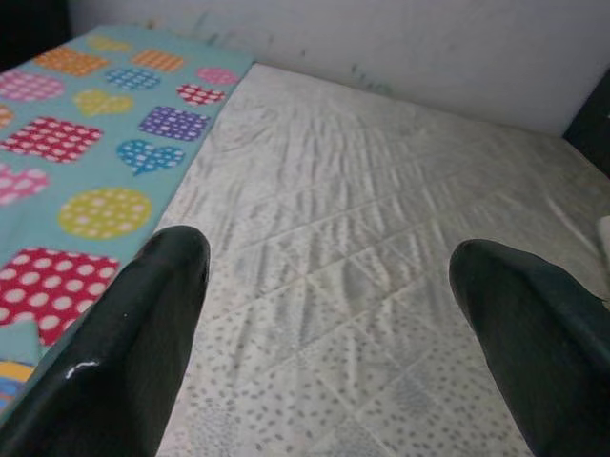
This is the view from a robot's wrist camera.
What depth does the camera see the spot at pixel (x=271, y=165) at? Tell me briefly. 826 mm from the camera.
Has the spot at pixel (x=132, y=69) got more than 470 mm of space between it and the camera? yes
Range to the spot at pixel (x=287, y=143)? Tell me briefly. Approximately 918 mm.
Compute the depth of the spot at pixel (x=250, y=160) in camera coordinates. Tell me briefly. Around 824 mm.
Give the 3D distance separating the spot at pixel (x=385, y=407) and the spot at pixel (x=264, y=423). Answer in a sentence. That's roughly 146 mm.
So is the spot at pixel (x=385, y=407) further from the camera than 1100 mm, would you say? no
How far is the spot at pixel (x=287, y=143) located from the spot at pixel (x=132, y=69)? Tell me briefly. 473 mm
